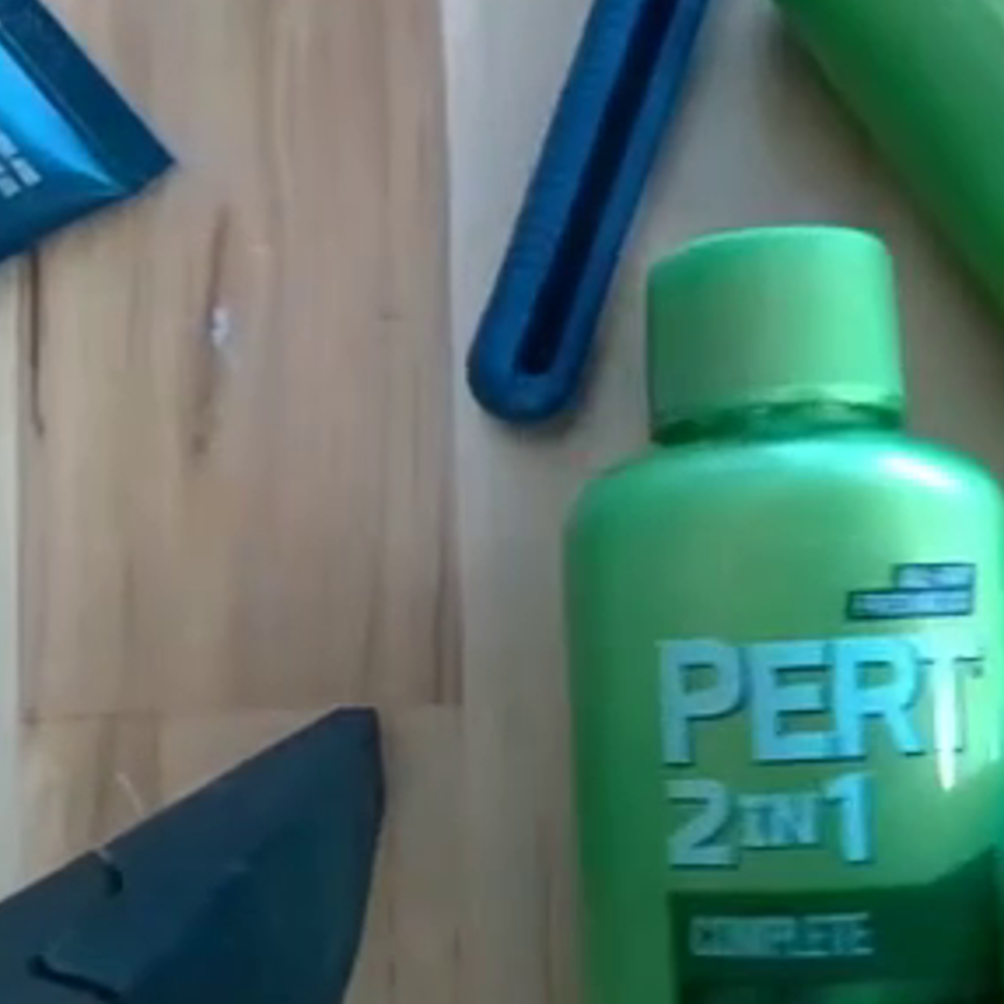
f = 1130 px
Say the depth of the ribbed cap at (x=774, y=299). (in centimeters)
8.8
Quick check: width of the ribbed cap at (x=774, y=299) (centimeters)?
1.4
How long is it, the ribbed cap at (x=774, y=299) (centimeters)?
2.0
